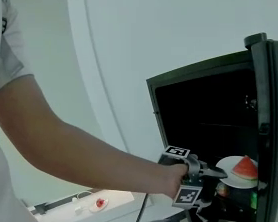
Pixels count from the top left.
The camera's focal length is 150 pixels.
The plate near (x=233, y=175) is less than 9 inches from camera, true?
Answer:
no
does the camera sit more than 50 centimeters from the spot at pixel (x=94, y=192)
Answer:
yes
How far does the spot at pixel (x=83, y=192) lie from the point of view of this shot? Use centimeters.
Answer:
Roughly 123.2 centimeters from the viewpoint.
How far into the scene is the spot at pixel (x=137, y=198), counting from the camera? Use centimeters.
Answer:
94.1 centimeters or so.
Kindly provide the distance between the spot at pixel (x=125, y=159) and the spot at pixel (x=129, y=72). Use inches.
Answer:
Looks like 24.8 inches.
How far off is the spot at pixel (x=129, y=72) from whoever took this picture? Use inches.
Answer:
33.6 inches, roughly.
